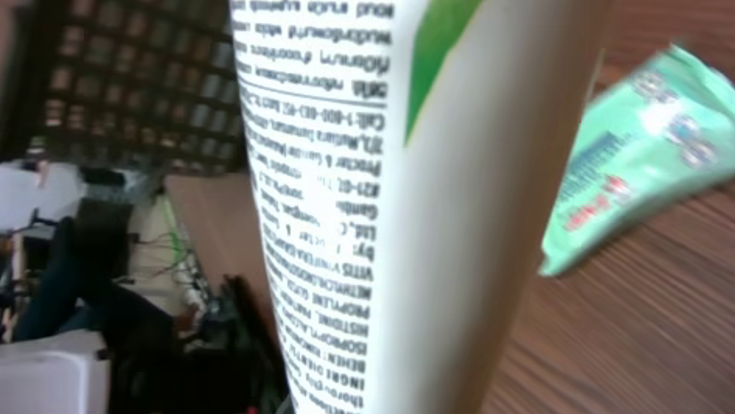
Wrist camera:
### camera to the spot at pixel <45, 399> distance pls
38.9 cm

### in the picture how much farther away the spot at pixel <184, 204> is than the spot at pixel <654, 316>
56.1 cm

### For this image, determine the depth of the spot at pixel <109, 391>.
41.4 cm

